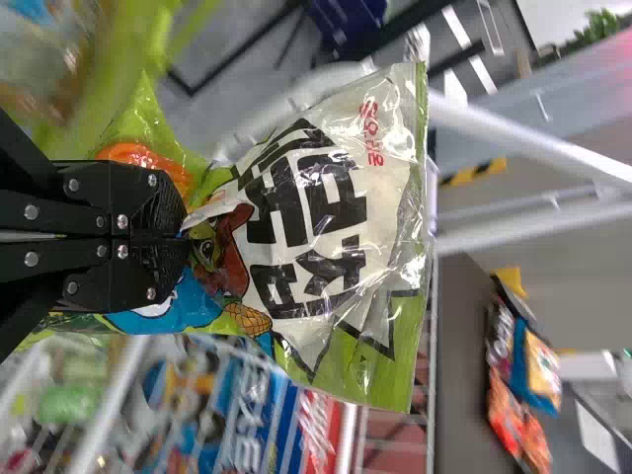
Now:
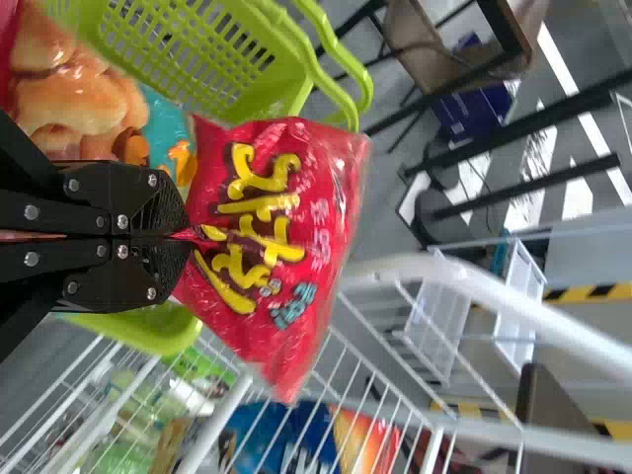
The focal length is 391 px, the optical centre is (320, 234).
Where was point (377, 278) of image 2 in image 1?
[292, 106]
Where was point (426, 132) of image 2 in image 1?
[309, 45]
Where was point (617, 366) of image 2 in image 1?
[496, 133]
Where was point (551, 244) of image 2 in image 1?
[437, 134]
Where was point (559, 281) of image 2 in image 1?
[448, 168]
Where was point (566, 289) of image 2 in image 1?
[454, 174]
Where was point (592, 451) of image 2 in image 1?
[486, 235]
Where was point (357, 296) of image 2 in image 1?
hidden
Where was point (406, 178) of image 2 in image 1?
hidden
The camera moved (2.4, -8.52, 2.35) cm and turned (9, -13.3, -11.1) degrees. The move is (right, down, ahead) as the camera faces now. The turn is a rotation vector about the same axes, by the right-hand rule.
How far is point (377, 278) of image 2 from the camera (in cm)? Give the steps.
Same point in image 1: (292, 106)
Lens distortion: small
With the camera's turn undone = (292, 106) rotated by (-9, 13.3, 11.1) degrees = (401, 175)
Disparity in y = 175 - 278 = -103 px
Pixels from centre = 175 - 234 = -59 px
Depth = (focal length * move down - pixels from centre * move ahead) / disparity = (391 * (-8.52) - (-59) * 2.35) / (-103) = (-3331.32 - (-138.65)) / (-103) = -3192.67 / (-103) = 31.0 cm
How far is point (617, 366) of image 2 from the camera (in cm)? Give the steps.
Same point in image 1: (496, 133)
Lens distortion: small
With the camera's turn undone = (496, 133) rotated by (-9, 13.3, 11.1) degrees = (627, 235)
Disparity in y = 235 - 366 = -131 px
Pixels from centre = 235 - 234 = 1 px
Depth = (focal length * move down - pixels from centre * move ahead) / disparity = (391 * (-8.52) - 1 * 2.35) / (-131) = (-3331.32 - 2.35) / (-131) = -3333.67 / (-131) = 25.4 cm
